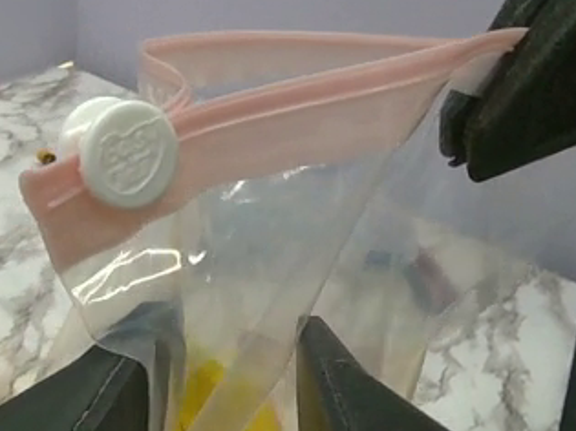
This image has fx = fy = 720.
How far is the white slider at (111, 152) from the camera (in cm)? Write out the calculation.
Physical size ≈ 1.7 cm
Opposite edges: (61, 152), (176, 152)
Size in the image = 176 − 61 = 115 px
Distance = focal length × physical size / size in the image = 720 × 1.7 / 115 = 10.6 cm
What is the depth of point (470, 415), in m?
0.561
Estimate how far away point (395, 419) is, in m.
0.090
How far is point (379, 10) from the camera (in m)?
0.792
